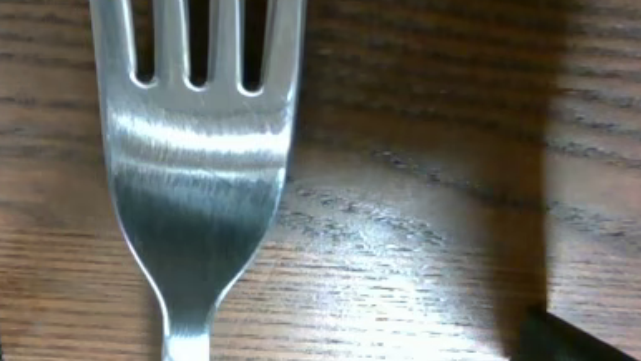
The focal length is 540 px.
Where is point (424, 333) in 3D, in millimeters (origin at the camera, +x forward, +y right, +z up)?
(102, 18, -27)

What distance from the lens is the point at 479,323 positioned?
4.03 inches

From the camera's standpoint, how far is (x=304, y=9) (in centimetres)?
6.8

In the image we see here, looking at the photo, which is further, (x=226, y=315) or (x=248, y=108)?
(x=226, y=315)

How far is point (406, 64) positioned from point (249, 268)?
42mm

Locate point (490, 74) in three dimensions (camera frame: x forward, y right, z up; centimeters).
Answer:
(7.7, 2.3, 1.5)

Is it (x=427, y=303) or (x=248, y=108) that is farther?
(x=427, y=303)

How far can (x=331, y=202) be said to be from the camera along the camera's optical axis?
86 mm

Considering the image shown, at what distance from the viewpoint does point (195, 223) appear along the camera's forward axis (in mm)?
81

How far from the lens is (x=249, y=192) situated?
79mm

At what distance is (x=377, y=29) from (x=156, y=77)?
3.0 centimetres

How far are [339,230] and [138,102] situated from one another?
0.124 feet

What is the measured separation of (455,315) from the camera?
101 millimetres

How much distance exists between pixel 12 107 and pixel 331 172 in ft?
0.157

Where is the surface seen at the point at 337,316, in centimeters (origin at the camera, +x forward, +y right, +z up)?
(9.9, 0.3, -2.4)

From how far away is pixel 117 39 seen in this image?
67 millimetres

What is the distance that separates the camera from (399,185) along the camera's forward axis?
8.5 cm

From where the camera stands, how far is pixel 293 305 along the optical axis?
96 millimetres

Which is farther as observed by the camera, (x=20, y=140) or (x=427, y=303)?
(x=427, y=303)

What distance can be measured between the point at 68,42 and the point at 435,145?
54mm

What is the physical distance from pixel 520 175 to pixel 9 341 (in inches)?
3.67
